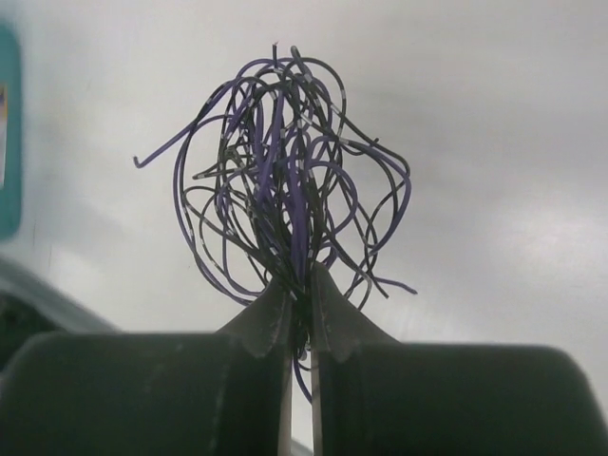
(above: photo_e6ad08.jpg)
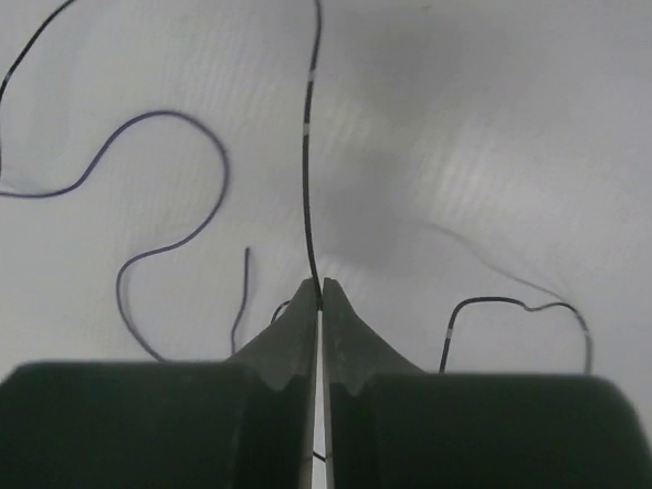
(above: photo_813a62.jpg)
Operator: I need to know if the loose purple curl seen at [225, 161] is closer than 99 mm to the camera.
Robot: no
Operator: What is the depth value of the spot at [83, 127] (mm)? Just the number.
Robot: 216
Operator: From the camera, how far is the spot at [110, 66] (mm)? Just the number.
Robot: 208
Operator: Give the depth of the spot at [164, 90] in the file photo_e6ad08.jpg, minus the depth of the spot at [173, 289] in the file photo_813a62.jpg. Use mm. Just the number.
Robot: 160
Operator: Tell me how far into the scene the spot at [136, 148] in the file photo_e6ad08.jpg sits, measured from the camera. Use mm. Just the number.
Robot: 416
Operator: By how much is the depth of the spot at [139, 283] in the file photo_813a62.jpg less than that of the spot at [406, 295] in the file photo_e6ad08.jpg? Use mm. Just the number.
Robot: 68
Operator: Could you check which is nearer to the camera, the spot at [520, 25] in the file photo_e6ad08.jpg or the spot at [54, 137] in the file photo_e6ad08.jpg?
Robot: spot at [520, 25] in the file photo_e6ad08.jpg
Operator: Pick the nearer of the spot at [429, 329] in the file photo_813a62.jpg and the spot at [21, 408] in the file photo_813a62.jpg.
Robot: spot at [21, 408] in the file photo_813a62.jpg
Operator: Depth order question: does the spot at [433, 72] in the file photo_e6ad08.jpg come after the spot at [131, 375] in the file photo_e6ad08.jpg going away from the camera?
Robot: yes
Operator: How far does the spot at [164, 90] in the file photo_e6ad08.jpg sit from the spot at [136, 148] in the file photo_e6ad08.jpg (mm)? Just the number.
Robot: 73
